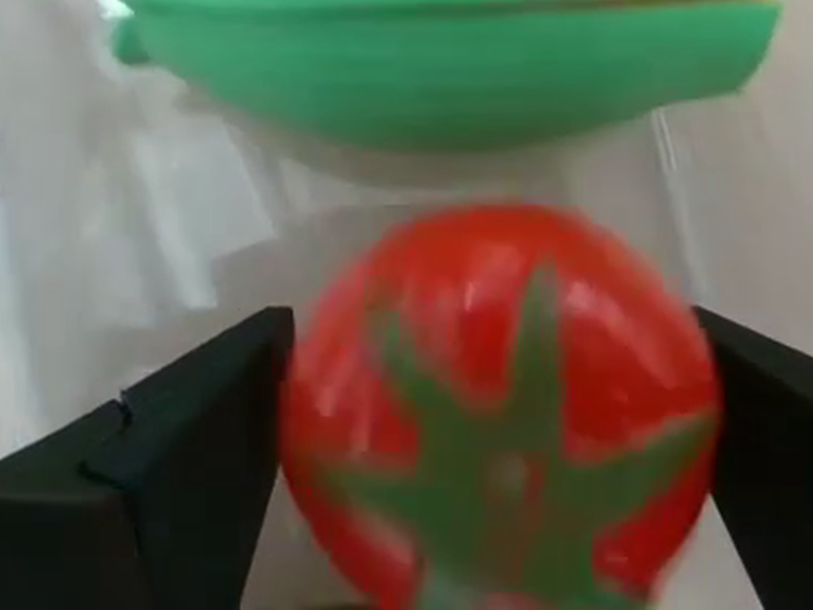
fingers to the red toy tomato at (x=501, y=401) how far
about 0.036 m
